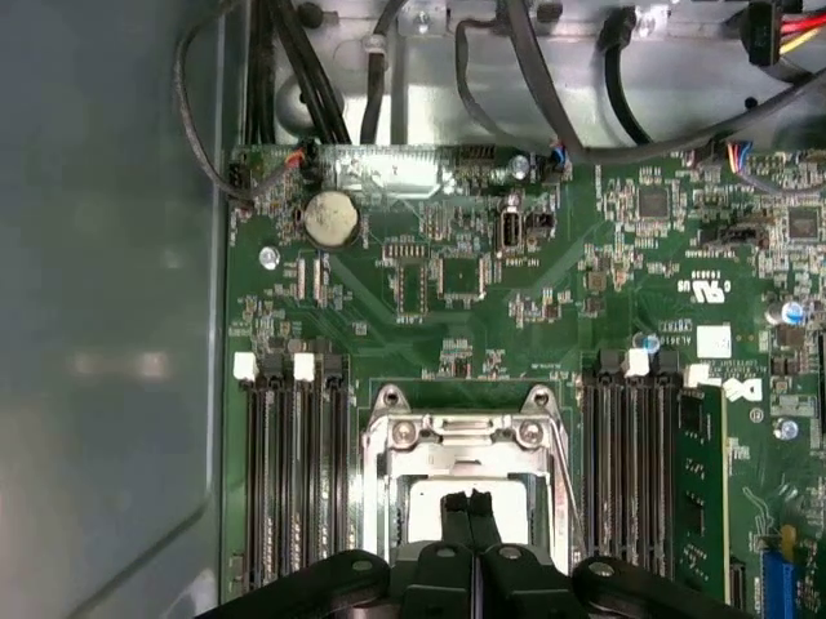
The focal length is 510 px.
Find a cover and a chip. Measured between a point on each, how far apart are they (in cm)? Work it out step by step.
Cover: at (465, 440), depth ≈ 18.4 cm
Chip: at (423, 516), depth ≈ 17.9 cm
Gap across the image ≈ 3.0 cm
Depth gap = 18.4 - 17.9 = 0.5 cm
Distance = sqrt(gap across the image^2 + depth gap^2) = sqrt(3.0^2 + 0.5^2) = 3.0 cm
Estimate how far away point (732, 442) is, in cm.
19.1
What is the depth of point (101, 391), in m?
0.12
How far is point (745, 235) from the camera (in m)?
0.19
